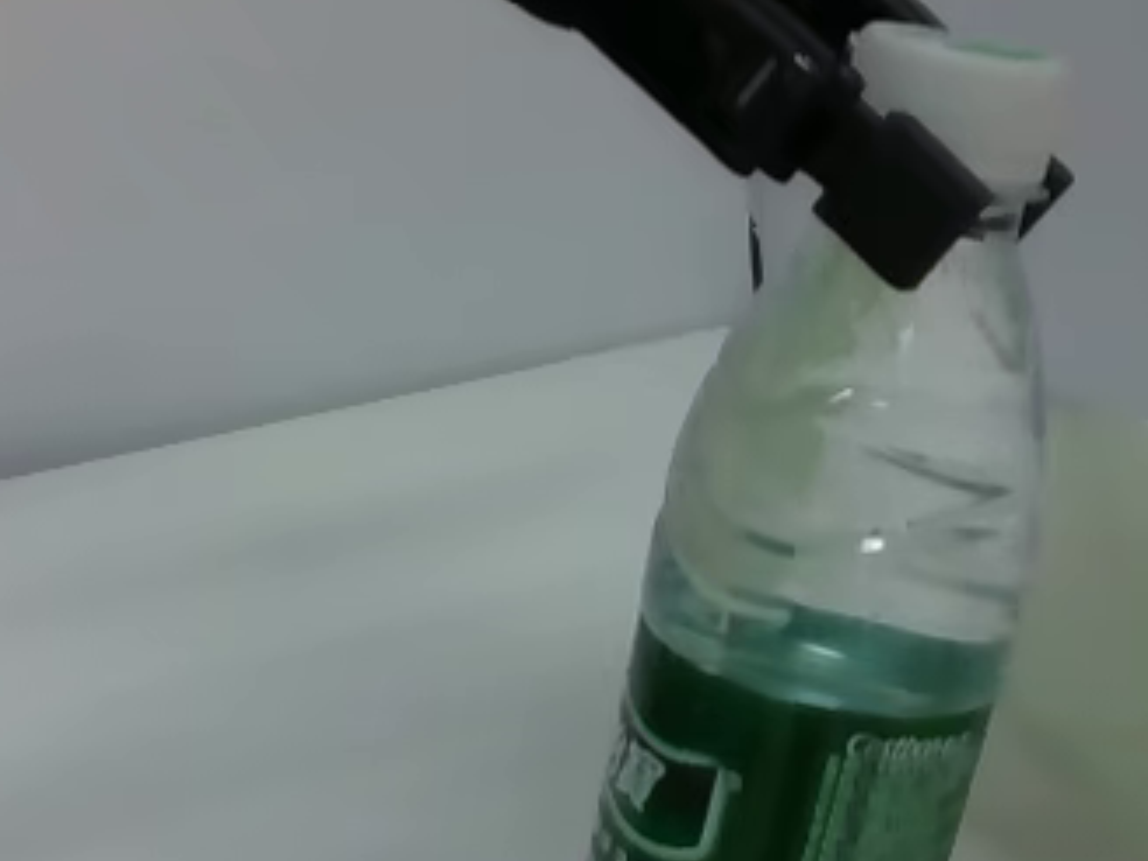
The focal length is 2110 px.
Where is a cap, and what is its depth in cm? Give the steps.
Position in the image: (995, 103)
Edge pixels: (870, 88), (1061, 131)
Apparent span = √((1061 - 870)² + (131 - 88)²) = 196 px
Real span ≈ 2.9 cm
Depth = focal length × real span / apparent span = 2110 × 2.9 / 196 = 31.2 cm
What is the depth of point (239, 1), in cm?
81.6
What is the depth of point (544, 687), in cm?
57.8
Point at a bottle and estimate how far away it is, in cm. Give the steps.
Position in the image: (845, 530)
Edge pixels: (654, 553), (1010, 642)
Apparent span = √((1010 - 654)² + (642 - 553)²) = 367 px
Real span ≈ 5.6 cm
Depth = focal length × real span / apparent span = 2110 × 5.6 / 367 = 32.2 cm
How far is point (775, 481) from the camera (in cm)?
31.3
